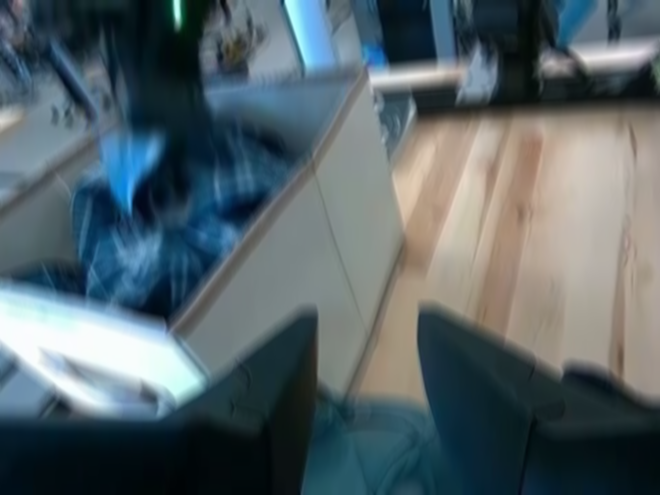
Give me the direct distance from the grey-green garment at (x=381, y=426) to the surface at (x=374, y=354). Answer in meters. ~0.137 m
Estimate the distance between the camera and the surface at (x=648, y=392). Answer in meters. ~0.324 m
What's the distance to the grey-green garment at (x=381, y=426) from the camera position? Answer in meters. ~0.278 m
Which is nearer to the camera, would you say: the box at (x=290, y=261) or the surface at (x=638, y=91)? the box at (x=290, y=261)
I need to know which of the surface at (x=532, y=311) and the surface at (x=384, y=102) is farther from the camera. the surface at (x=384, y=102)
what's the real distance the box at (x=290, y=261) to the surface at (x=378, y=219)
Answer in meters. ~0.167 m
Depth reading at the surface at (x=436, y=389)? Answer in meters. ~0.091 m
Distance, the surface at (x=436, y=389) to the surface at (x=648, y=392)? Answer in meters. ~0.323 m
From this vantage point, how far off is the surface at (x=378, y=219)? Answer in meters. ~0.440 m
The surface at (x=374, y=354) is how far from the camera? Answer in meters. ~0.413 m
